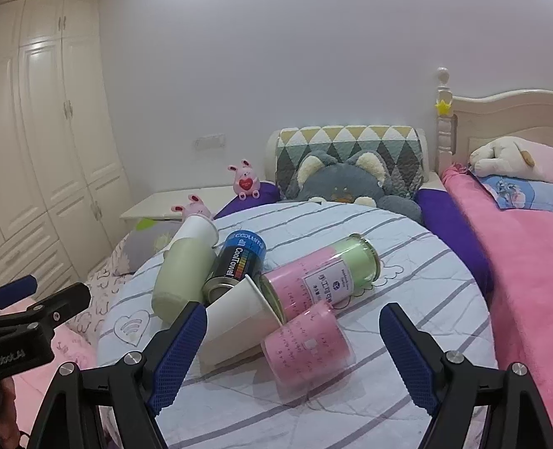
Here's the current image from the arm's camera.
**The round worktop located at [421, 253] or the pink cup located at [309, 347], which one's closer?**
The pink cup

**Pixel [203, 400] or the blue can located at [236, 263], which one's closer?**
Pixel [203, 400]

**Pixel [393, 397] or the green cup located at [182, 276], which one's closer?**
Pixel [393, 397]

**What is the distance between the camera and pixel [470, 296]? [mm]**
250 mm

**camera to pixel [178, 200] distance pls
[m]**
1.549 m

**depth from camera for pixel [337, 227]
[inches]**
18.3 in

